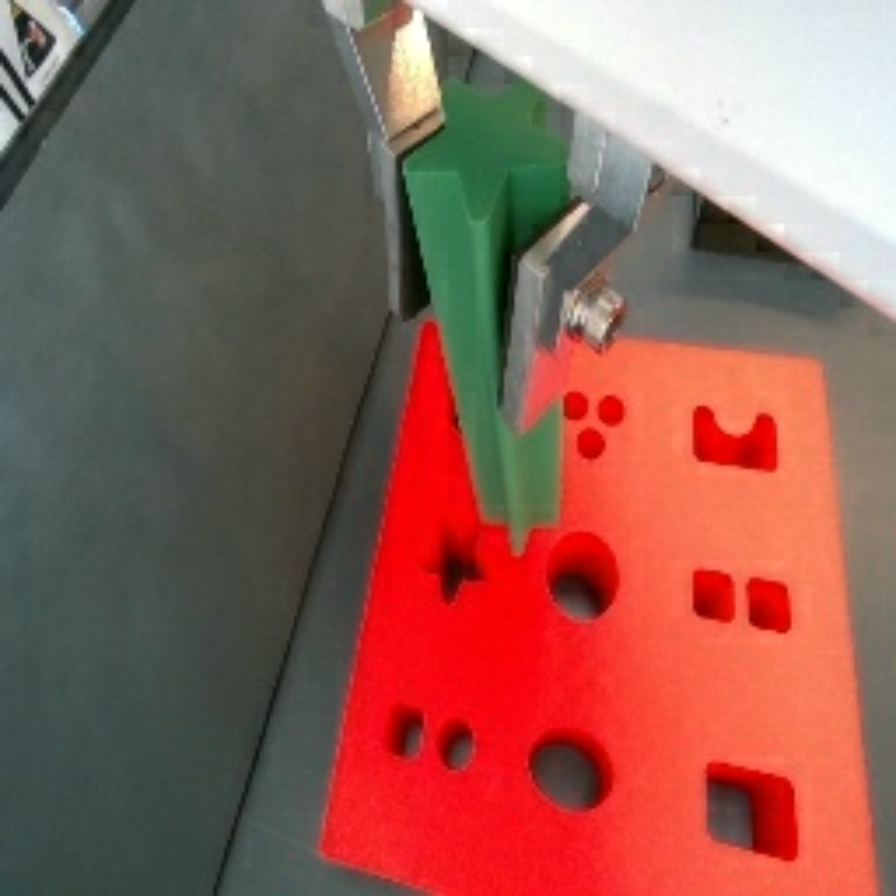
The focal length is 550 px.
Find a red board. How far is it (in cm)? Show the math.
Pixel: (708, 659)
Opposite edges: (369, 612), (845, 612)
Size in the image = 845 - 369 = 476 px
True size ≈ 22.9 cm
Distance from the camera = focal length * true size / size in the image = 550 * 22.9 / 476 = 26.5 cm
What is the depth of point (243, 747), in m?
0.308
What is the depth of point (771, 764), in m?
0.236
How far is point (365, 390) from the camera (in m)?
0.395
